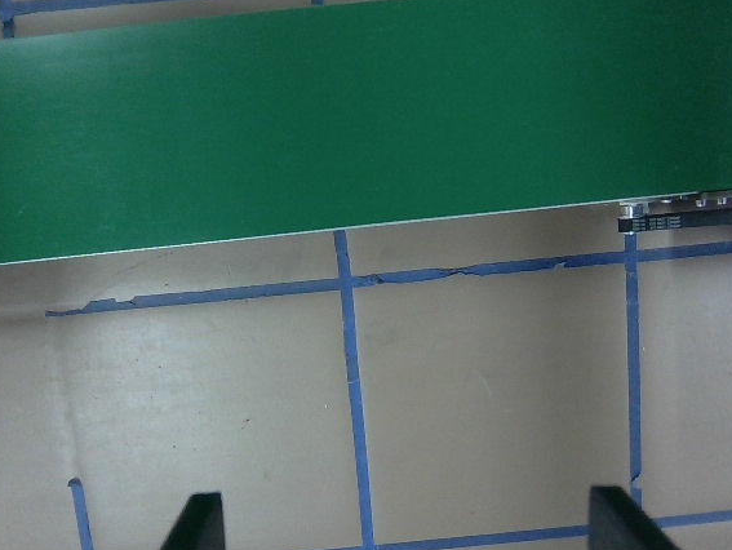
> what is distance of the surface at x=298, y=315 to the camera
Around 50.0 cm.
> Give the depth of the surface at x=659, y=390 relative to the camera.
Around 51.8 cm.
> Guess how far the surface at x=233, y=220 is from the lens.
Around 41.8 cm.
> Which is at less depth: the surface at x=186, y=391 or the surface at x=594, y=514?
The surface at x=594, y=514.
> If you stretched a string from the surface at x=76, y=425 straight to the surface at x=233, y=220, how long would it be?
Around 24.2 cm.
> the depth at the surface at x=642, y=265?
Around 50.3 cm.
